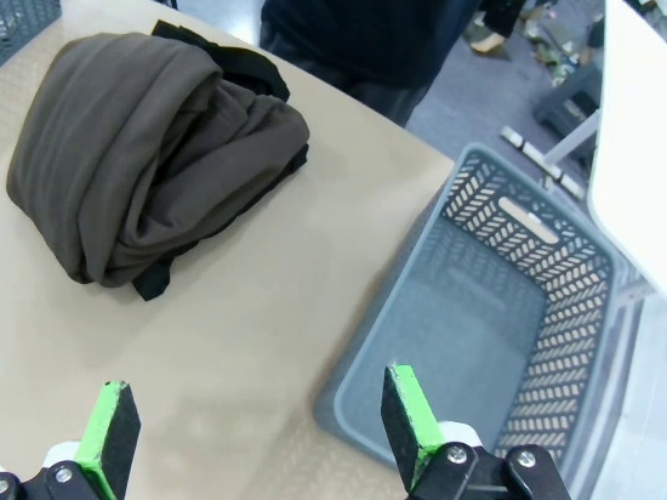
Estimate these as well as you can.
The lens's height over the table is 42.8 centimetres.
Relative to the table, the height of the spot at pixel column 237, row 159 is 11.2 centimetres.
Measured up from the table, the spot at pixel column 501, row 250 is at 1.8 centimetres.
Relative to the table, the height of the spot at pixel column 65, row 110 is 13.2 centimetres.
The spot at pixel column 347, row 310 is 0.0 centimetres above the table.
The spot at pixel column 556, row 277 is 4.1 centimetres above the table.
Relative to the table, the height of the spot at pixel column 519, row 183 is 12.1 centimetres.
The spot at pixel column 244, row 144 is 11.3 centimetres above the table.
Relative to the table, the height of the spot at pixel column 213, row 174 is 11.6 centimetres.
